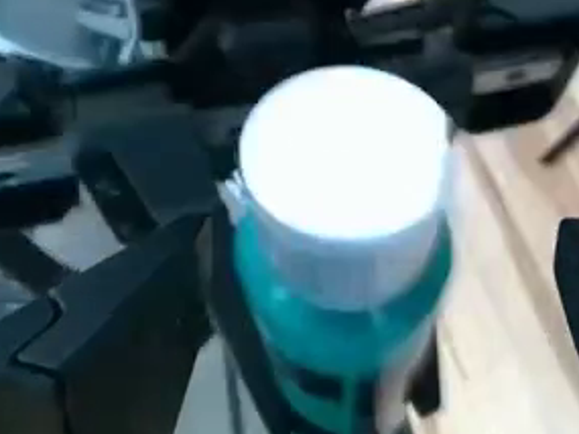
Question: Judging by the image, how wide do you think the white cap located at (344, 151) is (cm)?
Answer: 2.4 cm.

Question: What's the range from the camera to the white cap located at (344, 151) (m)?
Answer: 0.083 m.

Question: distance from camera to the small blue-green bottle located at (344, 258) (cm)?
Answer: 7.9 cm.

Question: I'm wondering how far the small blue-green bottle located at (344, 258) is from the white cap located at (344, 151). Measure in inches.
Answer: 0.5 in.

